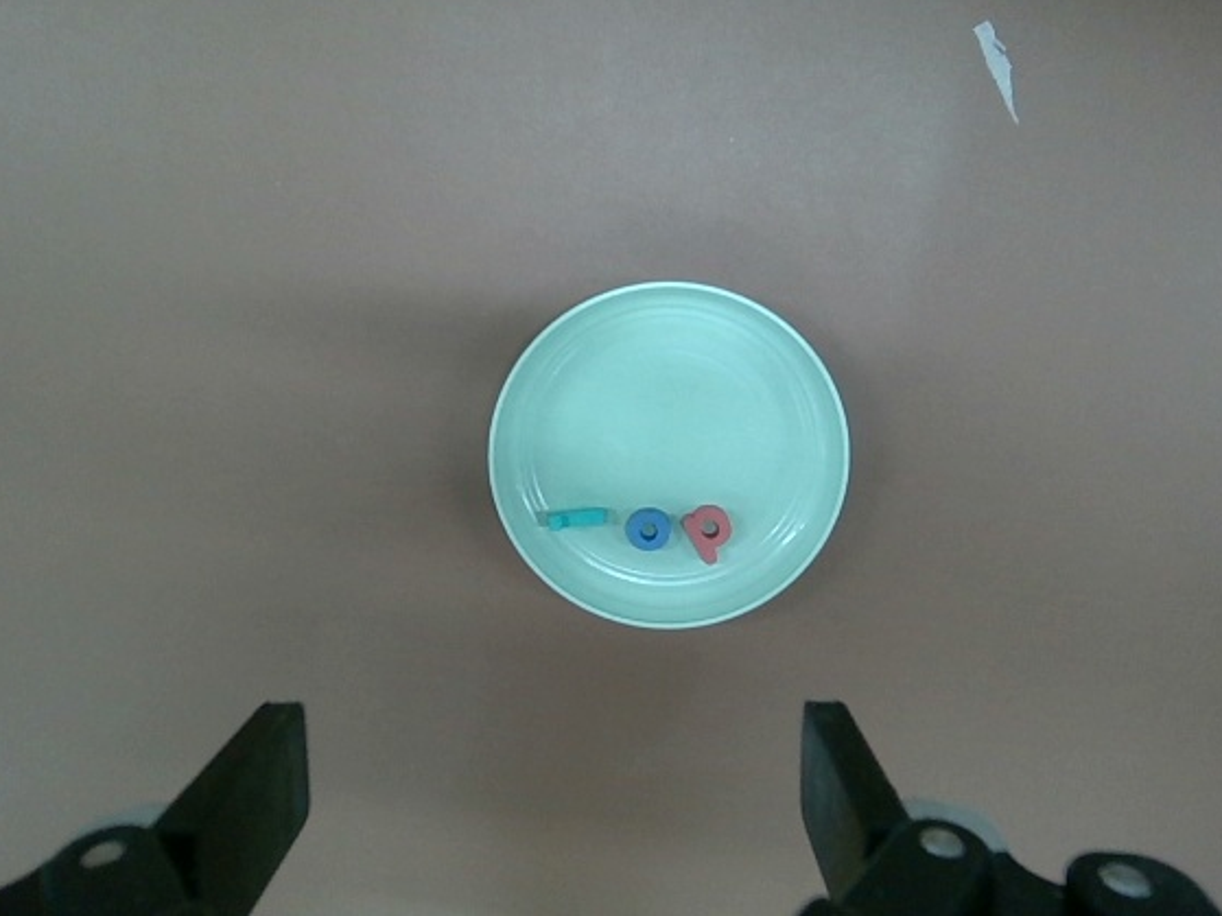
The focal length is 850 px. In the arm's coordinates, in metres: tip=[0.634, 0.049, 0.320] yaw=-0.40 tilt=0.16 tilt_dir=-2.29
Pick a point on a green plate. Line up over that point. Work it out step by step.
Green plate: pixel (672, 370)
Going straight down, the gripper lands at: (619, 375)
Offset right in the picture ≈ 0.029 m
Offset up in the picture ≈ 0.003 m
Picture right, in the arm's axes = (cos(yaw), sin(yaw)) = (cos(-0.40), sin(-0.40)) = (0.921, -0.389)
Picture up, in the arm's axes = (-sin(yaw), cos(yaw)) = (0.389, 0.921)
Move = offset right × picture right + offset up × picture up = 0.029 × (0.921, -0.389) + 0.003 × (0.389, 0.921) = (0.028, -0.009) m
Goal = tip + move = (0.634, 0.049) + (0.028, -0.009) = (0.662, 0.040) m
Length of the move = √(0.028² + (-0.009)²) = 0.029 m
Lined up before the move (within 0.02 m)? 0.029 ≥ 0.02, so no
